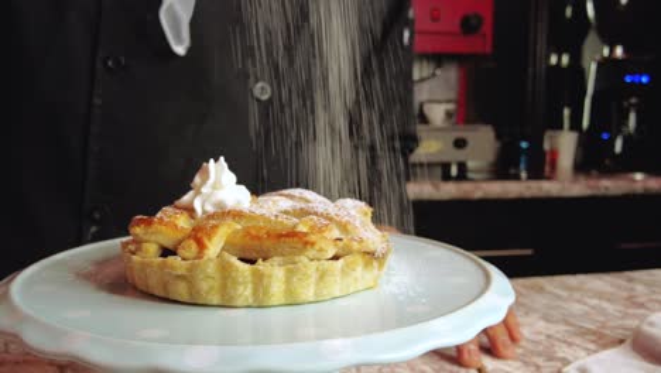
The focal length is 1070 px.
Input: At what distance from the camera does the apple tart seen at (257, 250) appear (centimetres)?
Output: 60.4 centimeters, roughly.
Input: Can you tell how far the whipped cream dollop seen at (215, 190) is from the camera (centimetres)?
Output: Somewhere near 67.2 centimeters.
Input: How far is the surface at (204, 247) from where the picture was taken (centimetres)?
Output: The camera is 59.6 centimeters from the surface at (204, 247).
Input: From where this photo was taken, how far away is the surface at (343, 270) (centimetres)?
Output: Estimated at 60.1 centimeters.
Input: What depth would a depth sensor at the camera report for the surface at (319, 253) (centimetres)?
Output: Close to 60.0 centimeters.
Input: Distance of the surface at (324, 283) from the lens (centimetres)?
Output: About 59.2 centimeters.
